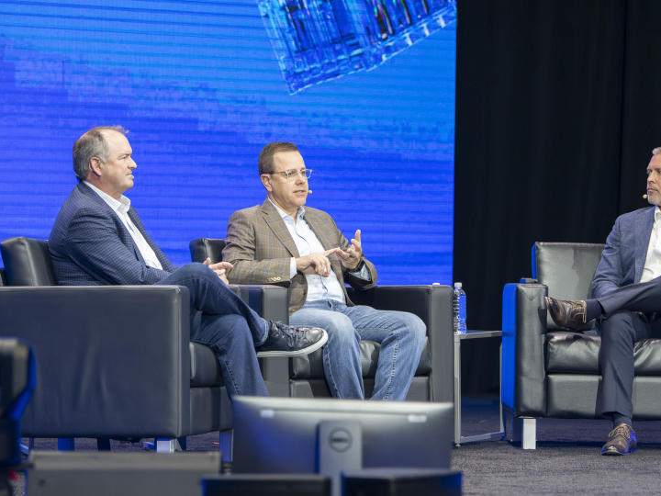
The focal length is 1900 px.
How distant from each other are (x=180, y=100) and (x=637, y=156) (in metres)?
3.01

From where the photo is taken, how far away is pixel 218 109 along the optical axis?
9.78 m

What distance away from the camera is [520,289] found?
7.30m

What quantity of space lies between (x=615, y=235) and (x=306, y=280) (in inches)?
65.6

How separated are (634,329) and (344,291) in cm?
112

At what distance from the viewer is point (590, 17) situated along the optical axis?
11.2m

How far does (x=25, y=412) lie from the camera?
551 cm

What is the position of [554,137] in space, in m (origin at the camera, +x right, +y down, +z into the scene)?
(1.32, -0.65, 11.21)

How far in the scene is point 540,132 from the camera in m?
11.1

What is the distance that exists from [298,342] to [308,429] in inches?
113

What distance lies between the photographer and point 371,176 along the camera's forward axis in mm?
10265

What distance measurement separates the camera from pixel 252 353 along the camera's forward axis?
5.93m

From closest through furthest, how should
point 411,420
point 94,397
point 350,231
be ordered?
point 411,420, point 94,397, point 350,231

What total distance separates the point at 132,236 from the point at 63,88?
3.05m

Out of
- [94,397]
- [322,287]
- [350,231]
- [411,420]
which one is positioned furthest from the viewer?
[350,231]

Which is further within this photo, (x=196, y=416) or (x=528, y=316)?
(x=528, y=316)

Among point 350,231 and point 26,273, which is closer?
point 26,273

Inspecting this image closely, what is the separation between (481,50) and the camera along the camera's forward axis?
10888 mm

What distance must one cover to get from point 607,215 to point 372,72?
1.90m

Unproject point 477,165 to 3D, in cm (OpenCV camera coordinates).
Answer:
(85, -48, 1100)

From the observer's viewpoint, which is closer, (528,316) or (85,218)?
(85,218)

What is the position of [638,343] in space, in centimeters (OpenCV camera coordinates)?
(117, 36, 721)

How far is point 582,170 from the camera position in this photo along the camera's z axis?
1122 cm
